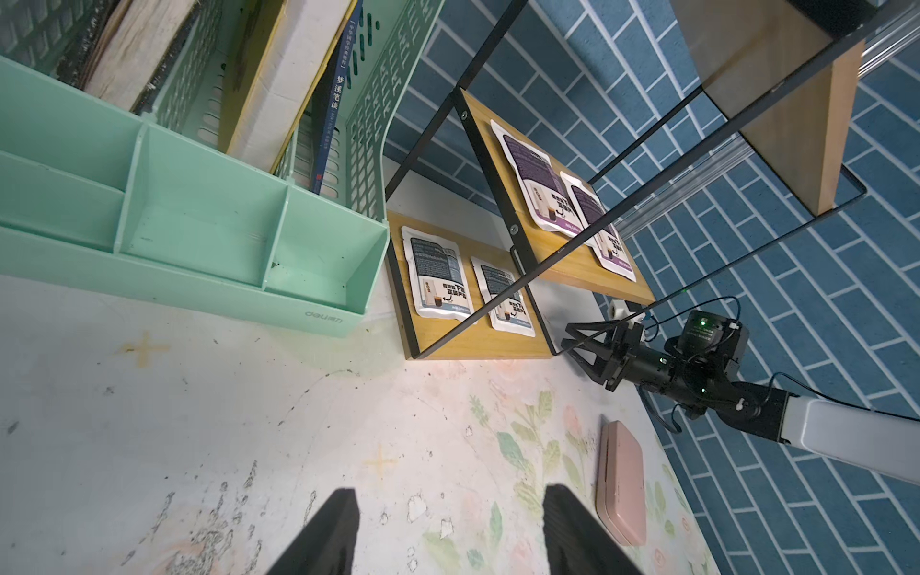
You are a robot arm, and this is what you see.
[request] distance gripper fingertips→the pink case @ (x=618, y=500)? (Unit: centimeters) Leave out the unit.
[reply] 43.3
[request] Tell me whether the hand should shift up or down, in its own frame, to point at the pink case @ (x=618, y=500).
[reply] down
